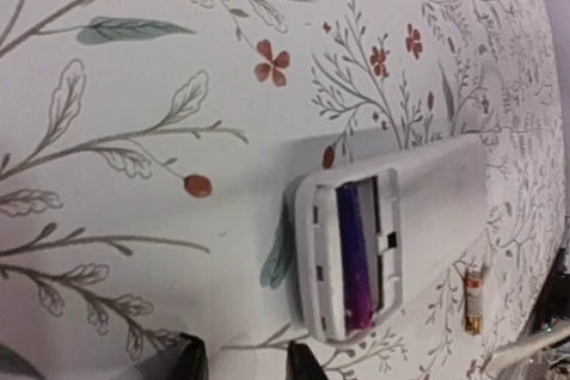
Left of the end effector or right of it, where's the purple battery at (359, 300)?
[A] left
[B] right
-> B
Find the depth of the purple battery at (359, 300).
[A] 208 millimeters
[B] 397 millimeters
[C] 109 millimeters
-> C
